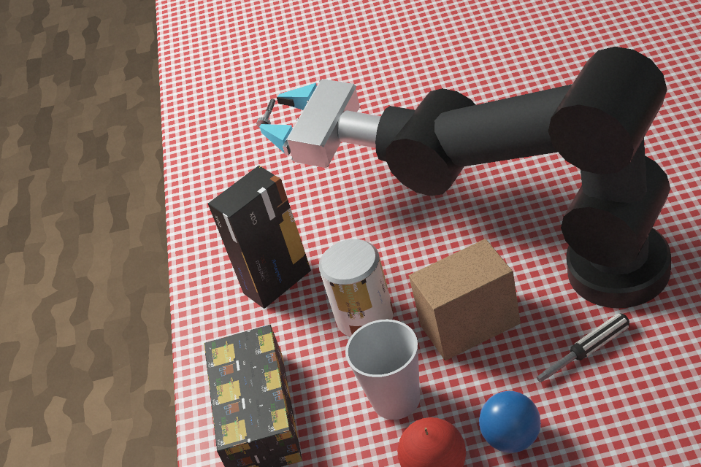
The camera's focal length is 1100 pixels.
Between the spot at pixel column 417, row 390 and the bolt seen at column 266, row 114, which is further from where the shot was taken?
the bolt seen at column 266, row 114

At what distance from the camera does the cup seen at column 383, row 357 appear?
1.29 m

Looking at this photo, what's the depth of the can seen at column 355, row 284?
1.30 m

Can you measure the bolt seen at column 266, row 114 to the screwdriver seen at column 589, row 344?
0.54 m

Find the distance between the screwdriver seen at column 589, row 344 and the camera.
1.28 m

is the spot at pixel column 626, row 27 behind the spot at pixel column 485, row 324 depth-wise
Answer yes or no.
yes

The spot at pixel column 479, row 227 — depth?
1.47 m

